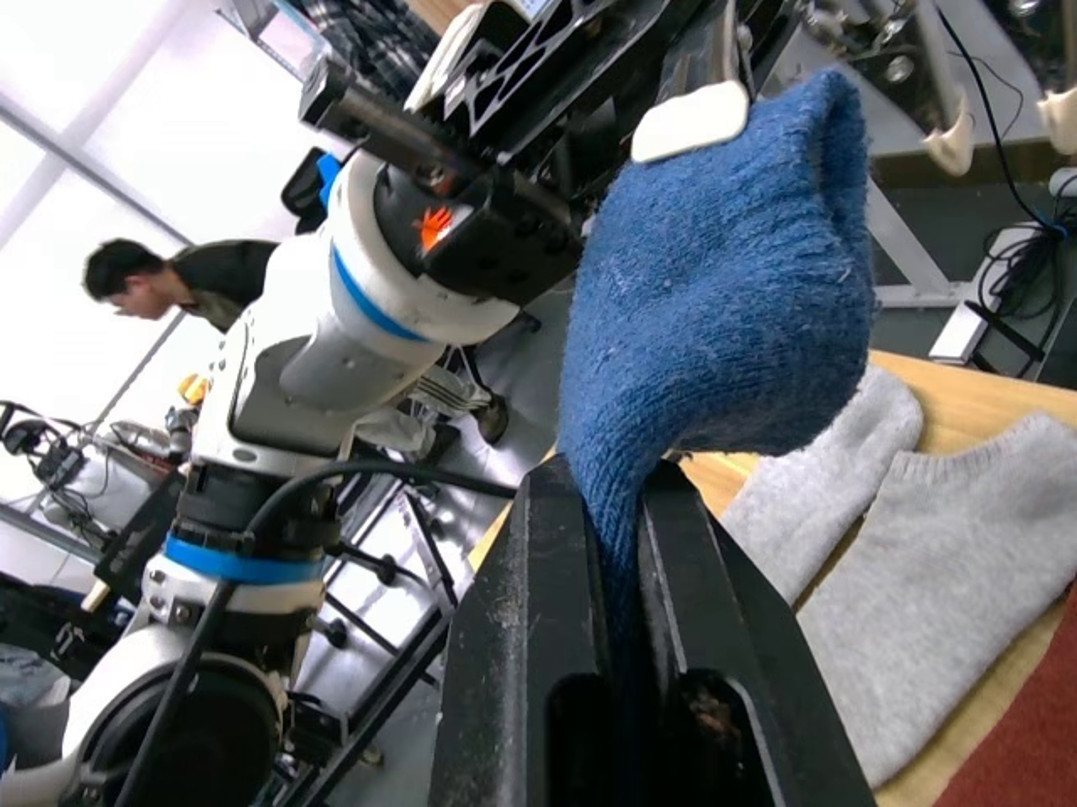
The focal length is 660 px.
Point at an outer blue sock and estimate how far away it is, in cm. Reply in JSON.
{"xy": [724, 306], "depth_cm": 8.2}
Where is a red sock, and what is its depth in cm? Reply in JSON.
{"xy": [1022, 765], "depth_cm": 22.6}
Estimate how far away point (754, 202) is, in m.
0.089
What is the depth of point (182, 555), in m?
0.249
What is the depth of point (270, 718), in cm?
24.8
